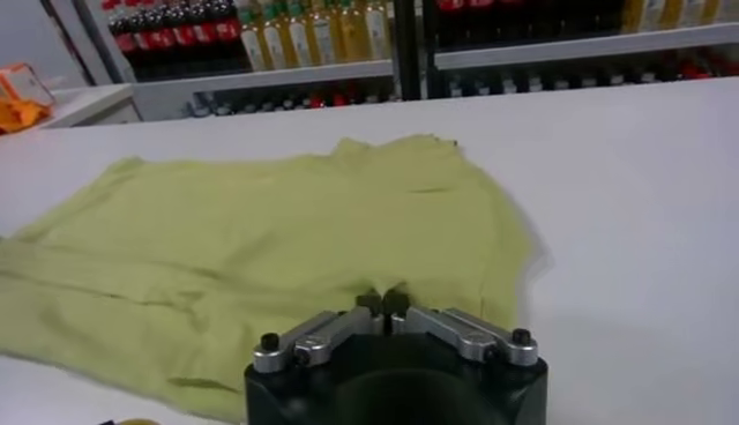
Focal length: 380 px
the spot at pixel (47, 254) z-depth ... 37.3 centimeters
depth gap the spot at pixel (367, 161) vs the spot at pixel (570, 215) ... 11.6 centimeters
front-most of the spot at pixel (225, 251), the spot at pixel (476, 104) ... the spot at pixel (225, 251)
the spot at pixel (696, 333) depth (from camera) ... 21.8 centimeters
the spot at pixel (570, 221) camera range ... 30.8 centimeters
